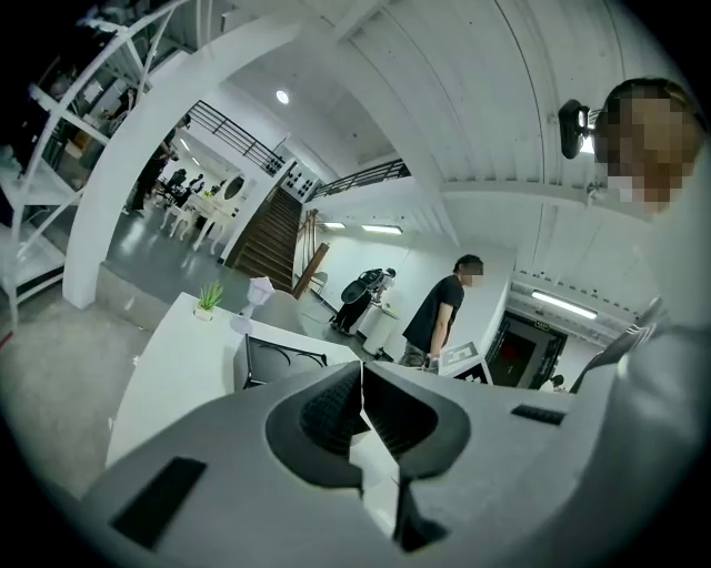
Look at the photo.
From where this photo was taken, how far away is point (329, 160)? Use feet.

16.9 feet

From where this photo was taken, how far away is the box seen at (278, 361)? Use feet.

1.1 feet

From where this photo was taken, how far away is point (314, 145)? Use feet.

15.4 feet

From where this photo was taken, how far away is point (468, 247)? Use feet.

8.3 feet

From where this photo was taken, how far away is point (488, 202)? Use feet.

5.5 feet

